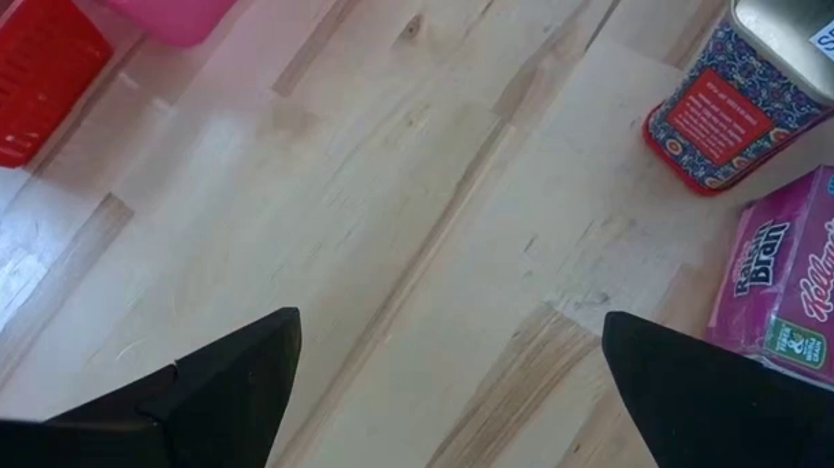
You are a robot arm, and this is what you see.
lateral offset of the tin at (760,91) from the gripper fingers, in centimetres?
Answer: right: 9.8
